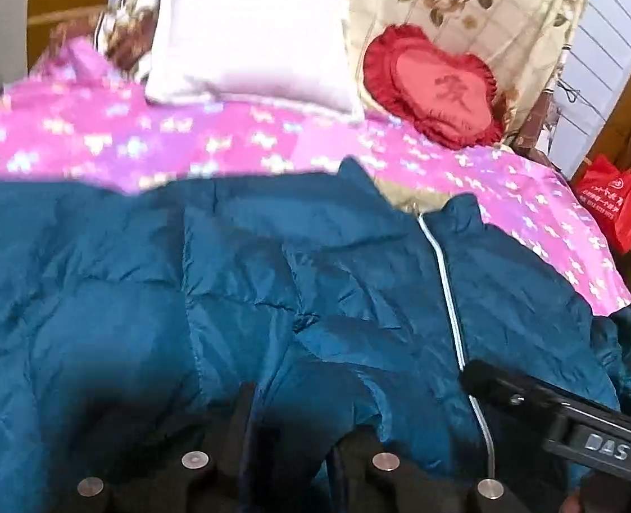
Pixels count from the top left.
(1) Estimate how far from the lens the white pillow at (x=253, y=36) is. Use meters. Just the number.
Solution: 0.528
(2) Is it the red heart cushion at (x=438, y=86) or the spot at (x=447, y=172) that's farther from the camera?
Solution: red heart cushion at (x=438, y=86)
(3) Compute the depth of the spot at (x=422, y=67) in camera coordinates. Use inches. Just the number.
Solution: 31.3
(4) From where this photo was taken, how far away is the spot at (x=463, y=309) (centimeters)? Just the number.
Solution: 29.1
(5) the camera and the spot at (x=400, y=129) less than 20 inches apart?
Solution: no
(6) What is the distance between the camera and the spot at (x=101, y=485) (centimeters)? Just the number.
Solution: 5.4
